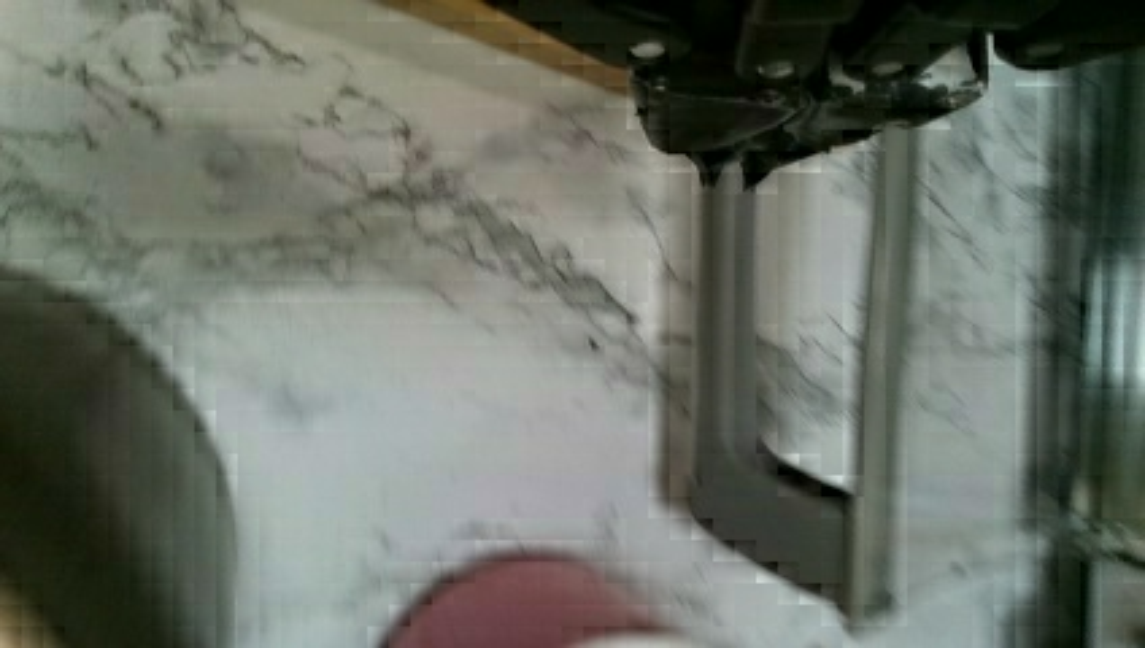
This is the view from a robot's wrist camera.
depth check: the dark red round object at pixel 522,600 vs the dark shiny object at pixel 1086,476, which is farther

The dark shiny object

